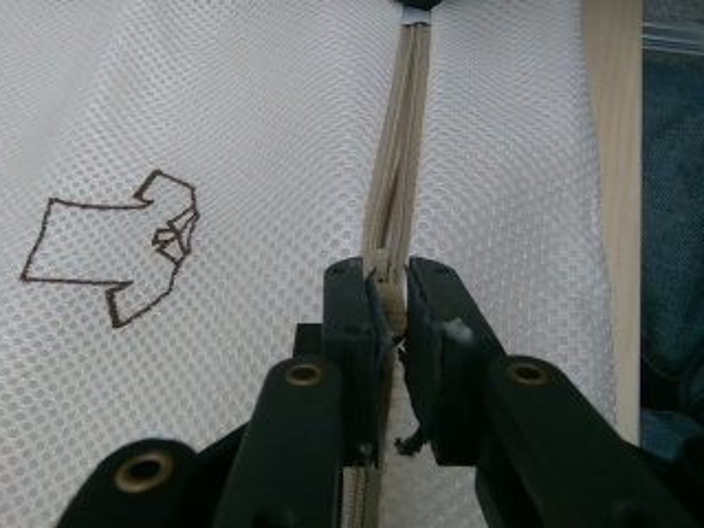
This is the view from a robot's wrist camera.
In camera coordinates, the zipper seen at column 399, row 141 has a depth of 180 mm.
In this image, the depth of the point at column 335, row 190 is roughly 174 mm.
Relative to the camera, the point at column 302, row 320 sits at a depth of 145 mm.
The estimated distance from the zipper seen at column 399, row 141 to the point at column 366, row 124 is 17 mm.
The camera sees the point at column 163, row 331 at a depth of 159 mm.
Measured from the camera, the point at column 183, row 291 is 165 mm away.
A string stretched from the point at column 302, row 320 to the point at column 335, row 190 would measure 54 mm.
